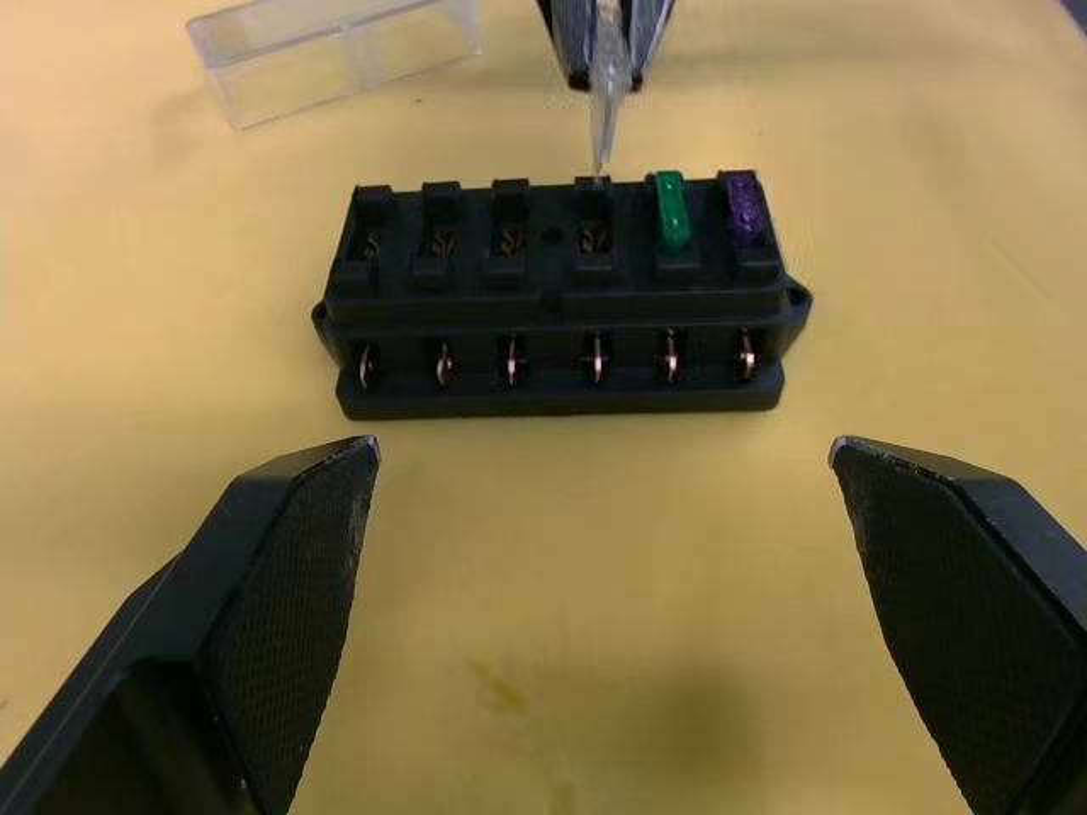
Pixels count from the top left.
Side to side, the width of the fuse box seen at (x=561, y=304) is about 5.0 cm.
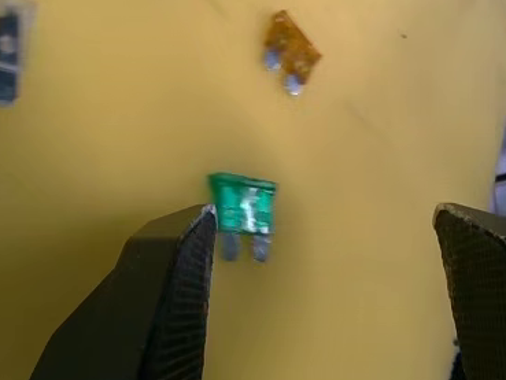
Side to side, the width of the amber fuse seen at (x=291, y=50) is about 1.8 cm.
